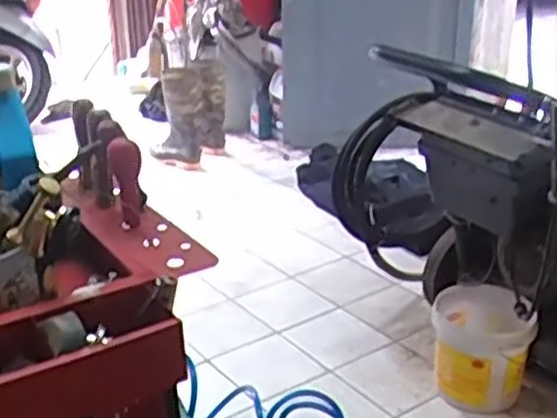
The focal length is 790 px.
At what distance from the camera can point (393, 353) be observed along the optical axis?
193.0 centimetres

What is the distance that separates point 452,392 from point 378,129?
1.948 feet

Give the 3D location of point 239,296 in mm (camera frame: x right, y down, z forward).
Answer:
(-109, 244, 2195)

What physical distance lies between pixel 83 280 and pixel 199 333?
3.907ft

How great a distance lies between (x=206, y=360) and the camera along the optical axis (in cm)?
188.5

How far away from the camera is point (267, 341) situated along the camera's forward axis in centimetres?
200.3

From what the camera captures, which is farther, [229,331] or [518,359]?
[229,331]

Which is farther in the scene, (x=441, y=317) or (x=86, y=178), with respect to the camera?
(x=441, y=317)

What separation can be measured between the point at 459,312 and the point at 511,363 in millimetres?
154

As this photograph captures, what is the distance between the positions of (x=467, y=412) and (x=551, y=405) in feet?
0.68

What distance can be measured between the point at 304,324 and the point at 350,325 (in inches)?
5.02

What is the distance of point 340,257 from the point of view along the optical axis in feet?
8.01

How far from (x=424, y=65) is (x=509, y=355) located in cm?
63.9

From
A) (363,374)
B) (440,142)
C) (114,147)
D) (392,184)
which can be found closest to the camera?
(114,147)

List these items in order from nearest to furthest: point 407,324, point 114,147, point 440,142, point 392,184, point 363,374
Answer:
point 114,147 → point 440,142 → point 363,374 → point 407,324 → point 392,184

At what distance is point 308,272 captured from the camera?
240.2 cm

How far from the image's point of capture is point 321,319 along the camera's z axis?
2136 millimetres

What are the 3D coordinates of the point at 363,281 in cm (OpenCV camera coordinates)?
(24.7, 21.2, 231.9)

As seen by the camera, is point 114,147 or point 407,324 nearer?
point 114,147

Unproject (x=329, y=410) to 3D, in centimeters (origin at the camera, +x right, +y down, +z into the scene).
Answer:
(9.4, 37.4, 147.1)

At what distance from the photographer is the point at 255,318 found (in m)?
2.08

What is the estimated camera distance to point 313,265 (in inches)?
96.24

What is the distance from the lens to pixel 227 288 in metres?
2.27
